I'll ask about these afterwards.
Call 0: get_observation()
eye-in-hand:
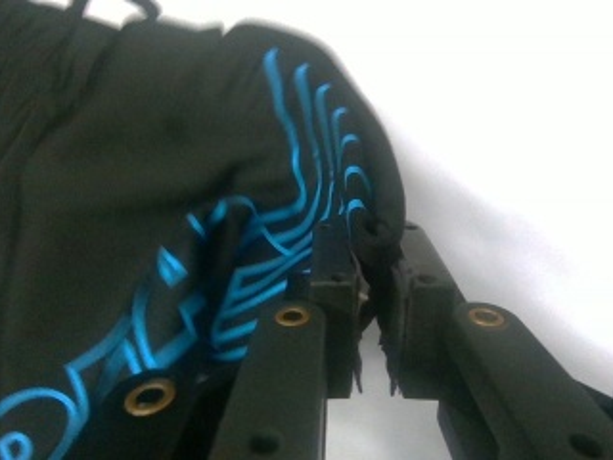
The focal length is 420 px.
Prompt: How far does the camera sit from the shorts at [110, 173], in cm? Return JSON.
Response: {"value_cm": 17.5}

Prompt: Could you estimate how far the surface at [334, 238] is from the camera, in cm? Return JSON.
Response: {"value_cm": 9.3}

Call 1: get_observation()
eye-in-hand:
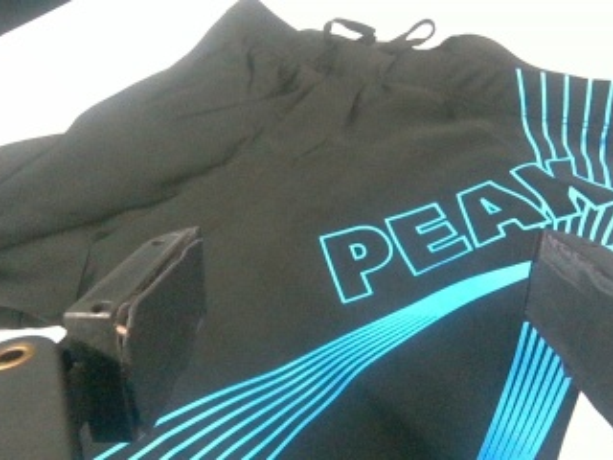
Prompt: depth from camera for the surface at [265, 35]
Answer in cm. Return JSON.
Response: {"value_cm": 35.3}

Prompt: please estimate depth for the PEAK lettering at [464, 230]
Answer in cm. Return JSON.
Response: {"value_cm": 19.5}

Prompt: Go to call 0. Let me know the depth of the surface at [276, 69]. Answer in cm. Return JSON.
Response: {"value_cm": 16.8}

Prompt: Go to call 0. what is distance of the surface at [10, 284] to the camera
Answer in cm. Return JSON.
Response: {"value_cm": 16.7}

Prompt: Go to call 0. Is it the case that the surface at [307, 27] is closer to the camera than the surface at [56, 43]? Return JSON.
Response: {"value": true}

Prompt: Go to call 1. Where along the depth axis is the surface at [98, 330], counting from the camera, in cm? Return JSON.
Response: {"value_cm": 6.3}

